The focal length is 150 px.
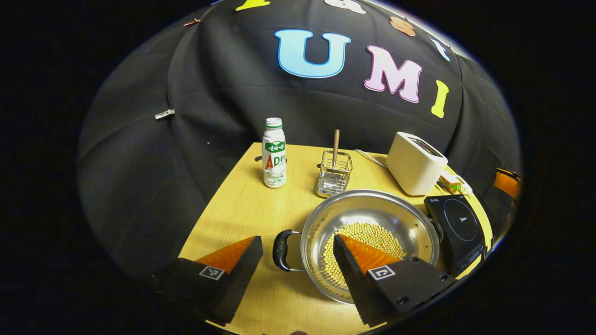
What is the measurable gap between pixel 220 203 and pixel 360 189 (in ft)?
1.053

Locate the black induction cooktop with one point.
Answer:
[458, 223]

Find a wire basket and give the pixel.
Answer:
(334, 179)

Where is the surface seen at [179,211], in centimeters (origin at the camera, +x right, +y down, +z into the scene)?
(-55.5, 21.4, 49.7)

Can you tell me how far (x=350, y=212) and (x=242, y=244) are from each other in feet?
0.792

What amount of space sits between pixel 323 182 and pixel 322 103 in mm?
448

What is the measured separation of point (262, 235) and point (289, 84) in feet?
2.031

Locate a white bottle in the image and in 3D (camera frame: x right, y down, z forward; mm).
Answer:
[274, 153], at (-61, -44, 336)

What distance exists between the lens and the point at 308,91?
1.868 feet

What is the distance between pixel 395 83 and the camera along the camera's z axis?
0.510 m

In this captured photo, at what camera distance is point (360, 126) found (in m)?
0.685

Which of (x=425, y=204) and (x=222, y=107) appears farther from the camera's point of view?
(x=222, y=107)

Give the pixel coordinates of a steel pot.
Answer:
(372, 209)

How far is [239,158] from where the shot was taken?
71.1 cm

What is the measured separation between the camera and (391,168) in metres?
0.514

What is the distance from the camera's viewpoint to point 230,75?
453 millimetres

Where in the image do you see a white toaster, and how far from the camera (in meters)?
[414,162], 0.375 meters

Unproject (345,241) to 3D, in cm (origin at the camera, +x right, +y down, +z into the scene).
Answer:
(4.3, 7.8, 12.7)

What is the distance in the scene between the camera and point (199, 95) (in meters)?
0.469

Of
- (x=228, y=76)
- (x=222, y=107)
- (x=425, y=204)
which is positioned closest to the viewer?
(x=425, y=204)

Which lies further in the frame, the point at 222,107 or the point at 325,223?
the point at 222,107

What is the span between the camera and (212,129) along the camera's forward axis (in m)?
0.578
